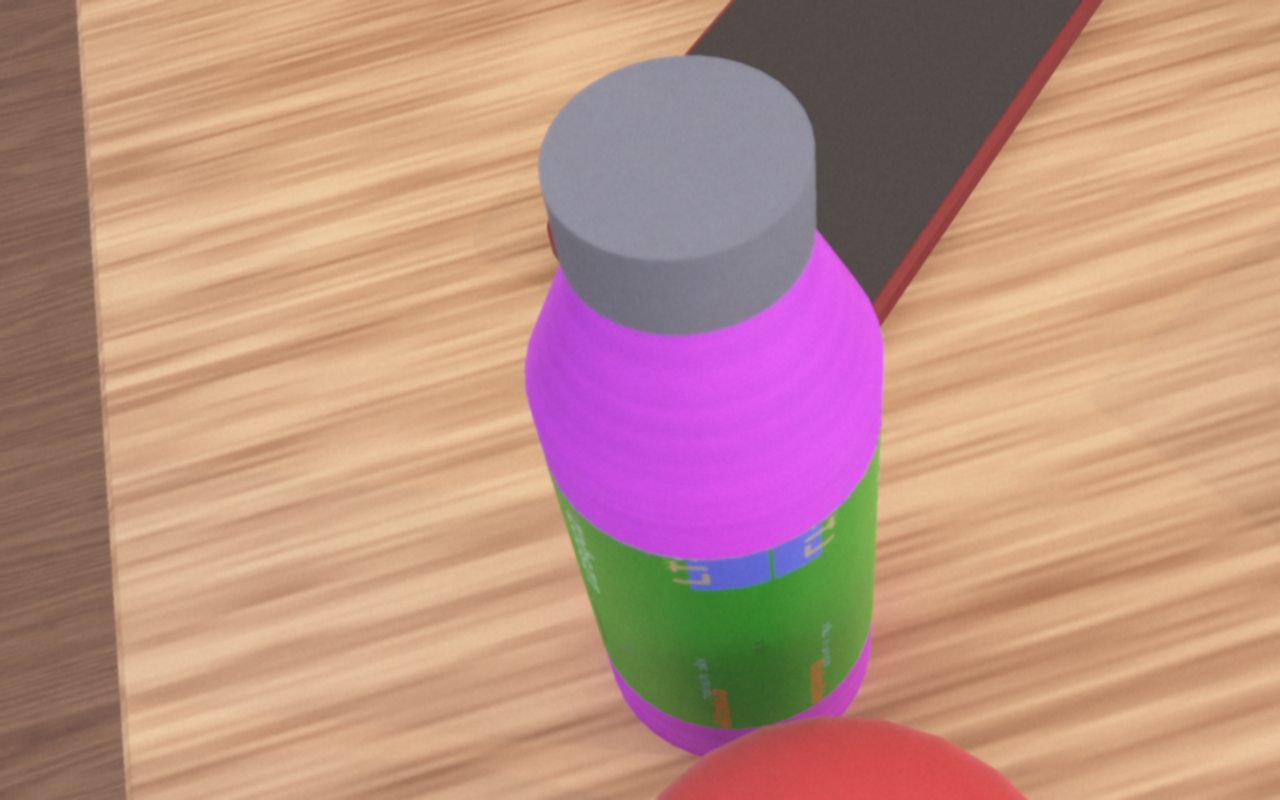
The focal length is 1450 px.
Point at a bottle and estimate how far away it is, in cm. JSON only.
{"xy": [708, 400], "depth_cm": 16.5}
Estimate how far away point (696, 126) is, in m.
0.158
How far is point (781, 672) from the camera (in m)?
0.216
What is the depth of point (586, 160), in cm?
15.7
